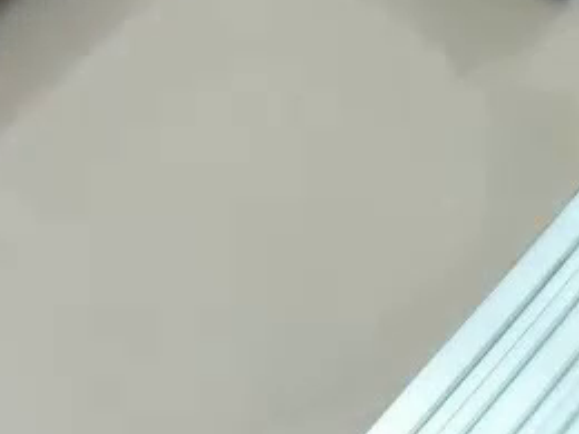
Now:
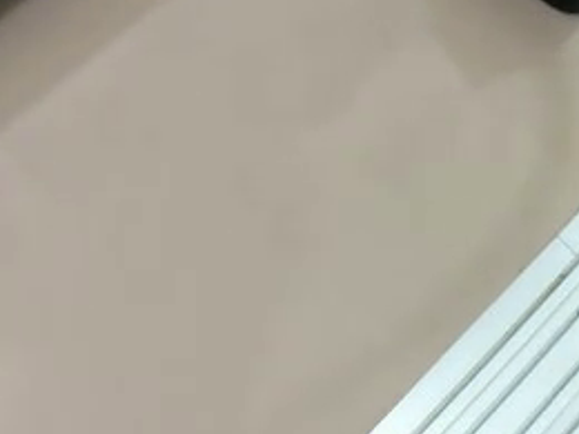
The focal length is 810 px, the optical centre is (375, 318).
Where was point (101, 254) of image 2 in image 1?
[88, 268]
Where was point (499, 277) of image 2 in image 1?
[493, 273]
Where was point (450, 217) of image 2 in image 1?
[441, 213]
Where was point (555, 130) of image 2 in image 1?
[546, 119]
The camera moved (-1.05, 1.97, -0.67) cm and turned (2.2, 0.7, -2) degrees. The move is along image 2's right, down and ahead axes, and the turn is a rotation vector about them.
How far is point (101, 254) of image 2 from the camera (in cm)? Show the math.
In image 1: (88, 268)
Lens distortion: too large to triangulate
Depth by eye ~ 46.0 cm
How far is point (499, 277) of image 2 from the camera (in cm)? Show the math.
In image 1: (493, 273)
Lens distortion: small
Without the rotation = (493, 273) rotated by (-2.2, -0.7, 2) degrees = (484, 308)
Parallax in y = 308 - 277 = 31 px
Pixels from centre = 308 - 318 = -10 px
Depth = (focal length * move down - pixels from centre * move ahead) / parallax = (810 * 1.97 - (-10) * (-0.67)) / 31 = (1595.7 - 6.7) / 31 = 1589 / 31 = 51.3 cm
